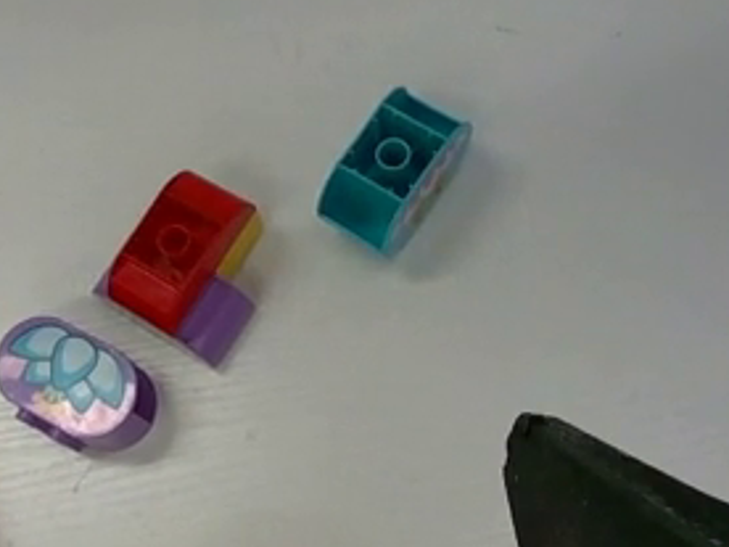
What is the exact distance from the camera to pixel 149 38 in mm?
474

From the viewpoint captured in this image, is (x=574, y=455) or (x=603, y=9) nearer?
(x=574, y=455)

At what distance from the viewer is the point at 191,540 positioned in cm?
40.1

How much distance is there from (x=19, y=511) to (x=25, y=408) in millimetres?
49

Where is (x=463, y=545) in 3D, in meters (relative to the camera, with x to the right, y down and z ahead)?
(0.036, 0.101, 0.396)

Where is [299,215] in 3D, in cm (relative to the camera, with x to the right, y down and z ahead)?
(-2.8, -2.4, 44.2)

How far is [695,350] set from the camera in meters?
0.41

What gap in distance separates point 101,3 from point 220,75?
0.240 feet

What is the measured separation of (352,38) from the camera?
1.531 feet

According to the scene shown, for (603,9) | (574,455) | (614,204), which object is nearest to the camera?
(574,455)

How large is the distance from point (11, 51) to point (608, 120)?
27.0 centimetres

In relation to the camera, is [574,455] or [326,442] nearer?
[574,455]

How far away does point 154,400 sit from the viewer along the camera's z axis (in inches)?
16.28

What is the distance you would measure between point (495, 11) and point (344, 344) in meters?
0.16

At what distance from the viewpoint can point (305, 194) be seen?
17.50 inches

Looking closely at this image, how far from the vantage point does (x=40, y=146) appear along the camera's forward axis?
460mm

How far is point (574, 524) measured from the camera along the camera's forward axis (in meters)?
0.13

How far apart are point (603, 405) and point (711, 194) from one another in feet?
0.31

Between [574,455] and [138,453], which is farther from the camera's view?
[138,453]

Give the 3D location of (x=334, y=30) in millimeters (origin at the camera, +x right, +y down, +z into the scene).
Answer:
(-15, -108, 468)

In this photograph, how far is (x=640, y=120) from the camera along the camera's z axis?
0.45 meters

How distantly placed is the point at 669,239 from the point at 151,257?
202 mm

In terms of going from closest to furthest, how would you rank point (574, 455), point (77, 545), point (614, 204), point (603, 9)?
1. point (574, 455)
2. point (77, 545)
3. point (614, 204)
4. point (603, 9)
